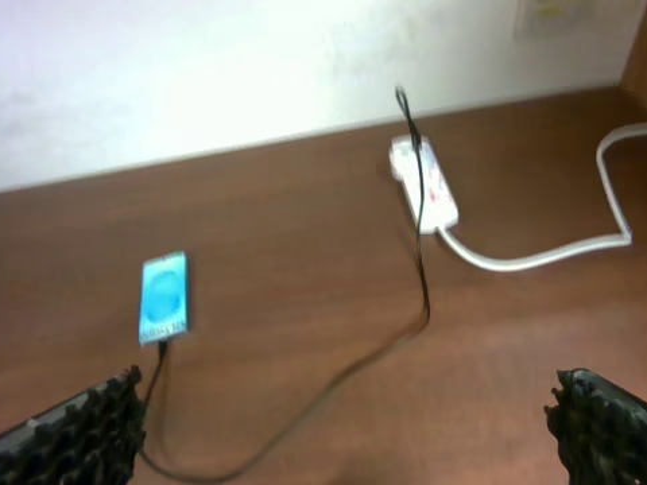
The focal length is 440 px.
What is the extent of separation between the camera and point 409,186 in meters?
0.696

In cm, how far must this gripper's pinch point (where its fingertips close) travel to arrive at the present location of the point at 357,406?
43.4

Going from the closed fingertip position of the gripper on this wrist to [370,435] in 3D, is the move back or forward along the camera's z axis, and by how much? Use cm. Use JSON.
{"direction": "forward", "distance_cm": 38.1}

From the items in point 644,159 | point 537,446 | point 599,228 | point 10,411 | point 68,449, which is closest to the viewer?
point 68,449

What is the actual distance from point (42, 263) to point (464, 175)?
72.0 cm

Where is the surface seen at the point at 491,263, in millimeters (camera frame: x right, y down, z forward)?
(233, 29, 593)

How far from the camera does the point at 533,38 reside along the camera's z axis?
0.771m

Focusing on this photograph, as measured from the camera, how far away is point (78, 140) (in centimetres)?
84.5

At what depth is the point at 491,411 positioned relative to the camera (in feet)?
1.539

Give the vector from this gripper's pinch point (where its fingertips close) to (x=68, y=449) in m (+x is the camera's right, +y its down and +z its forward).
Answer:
(-0.047, -0.001, -0.022)

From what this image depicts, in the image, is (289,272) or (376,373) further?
(289,272)

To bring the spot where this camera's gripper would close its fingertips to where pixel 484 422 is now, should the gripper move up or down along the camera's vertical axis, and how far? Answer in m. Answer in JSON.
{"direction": "down", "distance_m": 0.161}

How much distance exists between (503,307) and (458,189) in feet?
0.775

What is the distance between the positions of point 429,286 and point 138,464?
1.341 feet

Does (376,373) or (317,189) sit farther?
(317,189)

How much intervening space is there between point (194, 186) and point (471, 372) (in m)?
0.581

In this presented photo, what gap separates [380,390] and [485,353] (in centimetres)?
13.4

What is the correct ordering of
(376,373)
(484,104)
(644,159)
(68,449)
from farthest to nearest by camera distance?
(484,104) > (644,159) > (376,373) > (68,449)

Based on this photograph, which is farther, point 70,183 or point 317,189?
point 70,183

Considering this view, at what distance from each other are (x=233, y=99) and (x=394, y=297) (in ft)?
1.574

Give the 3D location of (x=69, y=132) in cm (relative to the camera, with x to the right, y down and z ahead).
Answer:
(-46.7, -20.3, 83.2)

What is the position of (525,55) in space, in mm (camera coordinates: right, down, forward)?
(379, -351, 793)

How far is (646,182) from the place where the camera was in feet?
2.158

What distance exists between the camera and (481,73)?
2.673ft

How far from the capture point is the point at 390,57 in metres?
0.777

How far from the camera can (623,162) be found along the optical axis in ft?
2.282

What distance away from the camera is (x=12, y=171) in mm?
881
